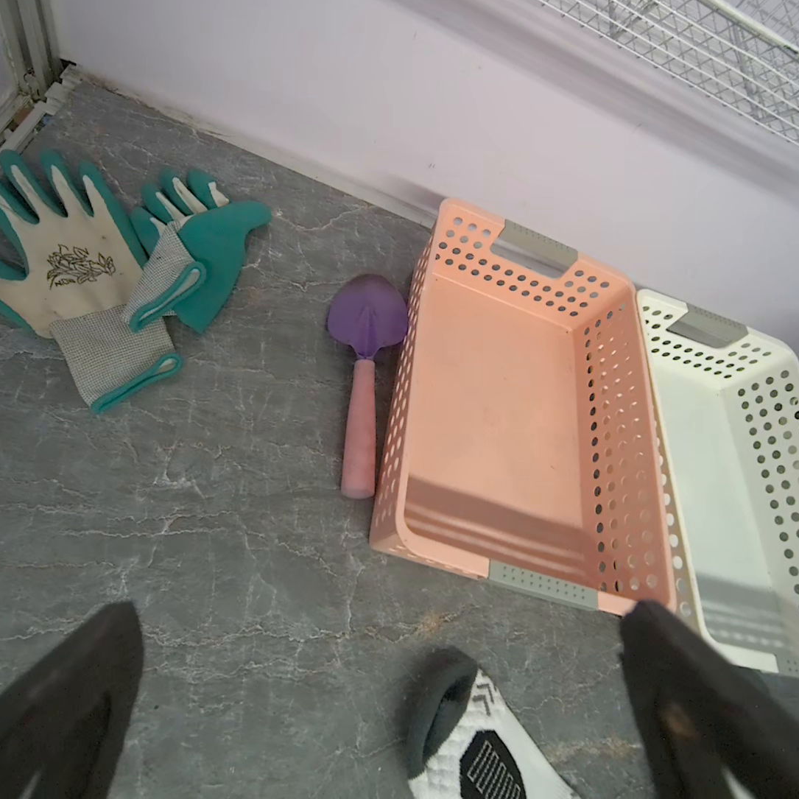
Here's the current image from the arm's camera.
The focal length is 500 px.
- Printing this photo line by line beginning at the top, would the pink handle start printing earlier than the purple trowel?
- No
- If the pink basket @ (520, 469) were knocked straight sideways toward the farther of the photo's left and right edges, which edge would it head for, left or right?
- Left
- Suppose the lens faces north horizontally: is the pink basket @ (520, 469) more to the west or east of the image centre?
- East
